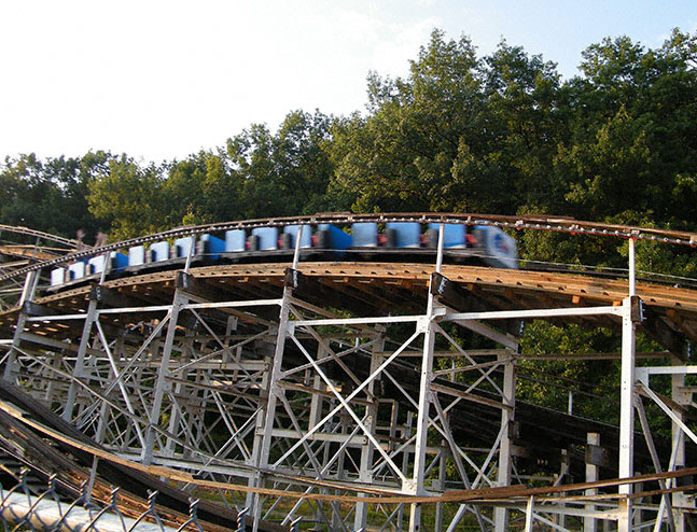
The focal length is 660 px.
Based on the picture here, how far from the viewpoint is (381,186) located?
32845 mm

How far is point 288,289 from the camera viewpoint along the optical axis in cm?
1239

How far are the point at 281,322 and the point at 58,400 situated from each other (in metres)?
17.8

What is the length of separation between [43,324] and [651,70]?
28.7 metres

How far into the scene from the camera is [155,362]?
57.6 feet

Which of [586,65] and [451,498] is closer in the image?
[451,498]

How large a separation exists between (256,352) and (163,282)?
2.88 metres

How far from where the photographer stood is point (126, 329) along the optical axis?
1985 centimetres

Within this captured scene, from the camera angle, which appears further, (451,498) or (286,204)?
(286,204)

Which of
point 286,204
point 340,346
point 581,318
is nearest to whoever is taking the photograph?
point 581,318

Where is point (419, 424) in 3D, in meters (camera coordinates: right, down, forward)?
(1.08, 2.42, 10.11)

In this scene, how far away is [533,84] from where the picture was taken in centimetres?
3479

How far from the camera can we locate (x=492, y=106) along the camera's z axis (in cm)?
3263

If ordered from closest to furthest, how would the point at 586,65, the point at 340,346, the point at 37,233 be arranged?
1. the point at 340,346
2. the point at 37,233
3. the point at 586,65

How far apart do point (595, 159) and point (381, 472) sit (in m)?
15.4

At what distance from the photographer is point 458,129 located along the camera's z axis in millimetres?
32223

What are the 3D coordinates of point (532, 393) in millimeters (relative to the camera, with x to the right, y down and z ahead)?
(6451, 4471, 23209)

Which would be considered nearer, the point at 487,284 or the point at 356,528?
the point at 487,284

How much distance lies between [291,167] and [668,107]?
23.5 metres

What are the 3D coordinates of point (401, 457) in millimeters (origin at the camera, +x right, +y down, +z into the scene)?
(2304, 8347, 28924)

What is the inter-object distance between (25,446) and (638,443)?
1149cm

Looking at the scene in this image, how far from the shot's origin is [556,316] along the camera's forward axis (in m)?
10.1

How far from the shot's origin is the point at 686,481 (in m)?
10.9
